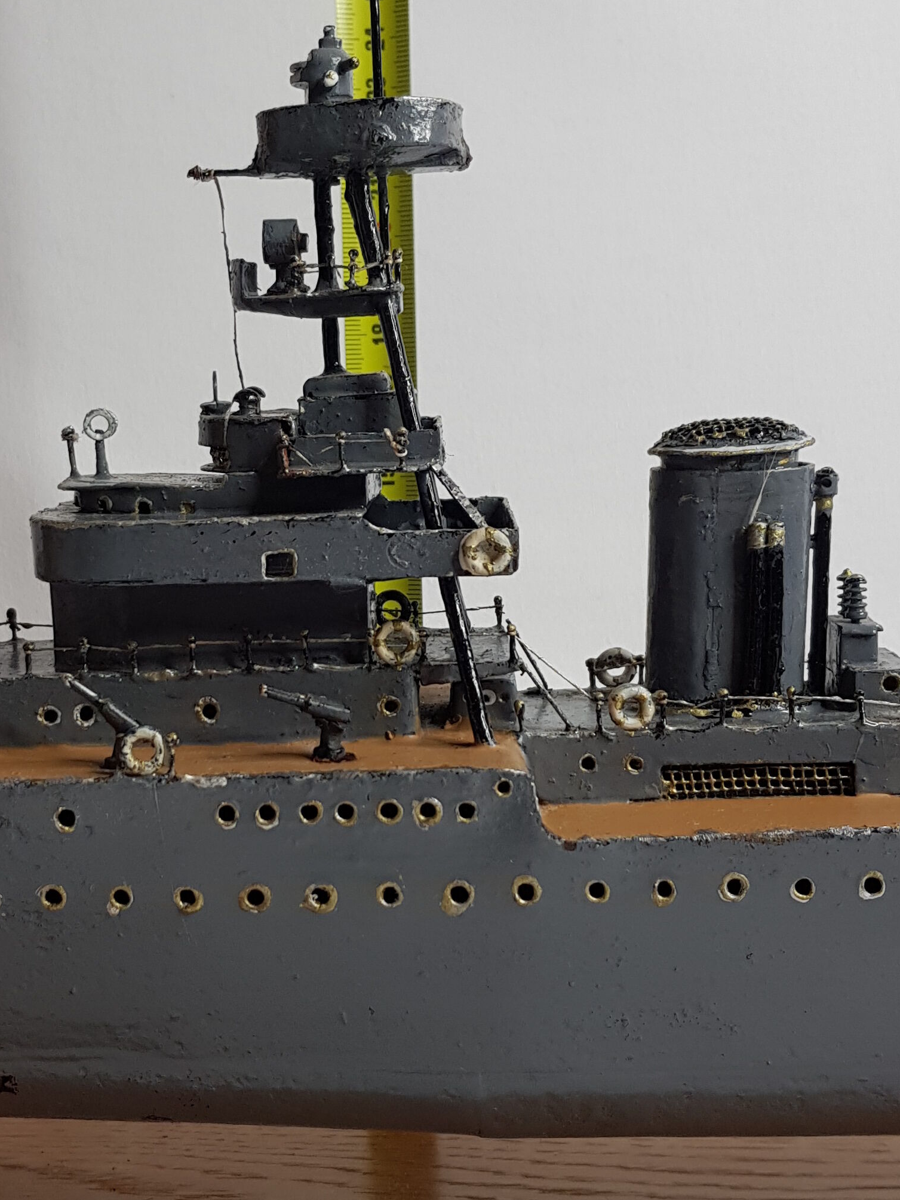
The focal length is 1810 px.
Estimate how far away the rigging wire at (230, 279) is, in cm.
28.2
